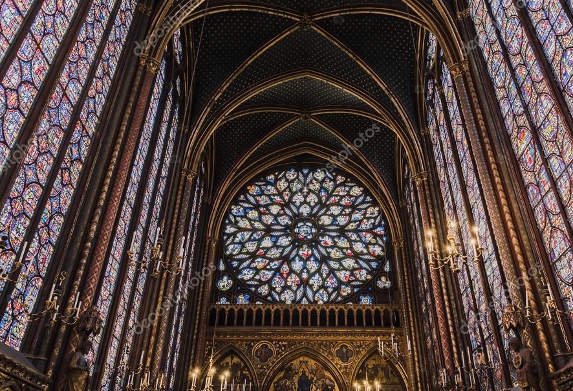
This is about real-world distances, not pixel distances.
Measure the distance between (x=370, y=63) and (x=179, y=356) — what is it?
1402 cm

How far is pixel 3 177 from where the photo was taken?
774cm

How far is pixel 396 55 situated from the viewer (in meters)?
19.2

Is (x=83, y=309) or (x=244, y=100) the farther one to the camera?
(x=244, y=100)

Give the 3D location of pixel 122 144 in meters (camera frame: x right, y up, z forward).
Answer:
(-3.95, 1.23, 11.79)

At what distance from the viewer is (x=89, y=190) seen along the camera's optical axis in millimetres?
10617

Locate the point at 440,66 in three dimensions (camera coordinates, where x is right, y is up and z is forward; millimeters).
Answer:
(5495, 4615, 17055)

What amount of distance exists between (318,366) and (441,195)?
375 inches

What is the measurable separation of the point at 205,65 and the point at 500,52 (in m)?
11.8

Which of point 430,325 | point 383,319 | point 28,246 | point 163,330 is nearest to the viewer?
point 28,246

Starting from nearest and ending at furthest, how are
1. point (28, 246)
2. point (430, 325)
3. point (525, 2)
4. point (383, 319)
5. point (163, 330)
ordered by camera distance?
point (28, 246), point (525, 2), point (163, 330), point (430, 325), point (383, 319)

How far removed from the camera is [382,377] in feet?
67.6

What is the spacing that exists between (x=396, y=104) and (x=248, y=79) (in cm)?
638

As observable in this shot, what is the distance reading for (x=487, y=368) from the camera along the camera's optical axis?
12.1 metres

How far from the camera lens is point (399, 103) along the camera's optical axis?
19.5 metres

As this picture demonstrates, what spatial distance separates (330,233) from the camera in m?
24.9

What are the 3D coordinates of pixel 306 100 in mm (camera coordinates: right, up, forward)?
(985, 4556, 23155)

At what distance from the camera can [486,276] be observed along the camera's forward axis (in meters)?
12.2

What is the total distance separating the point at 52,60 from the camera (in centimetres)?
927

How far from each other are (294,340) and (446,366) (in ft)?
26.3

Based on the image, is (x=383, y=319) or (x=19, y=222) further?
(x=383, y=319)

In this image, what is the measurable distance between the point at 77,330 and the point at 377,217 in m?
18.5

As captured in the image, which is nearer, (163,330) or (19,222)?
(19,222)
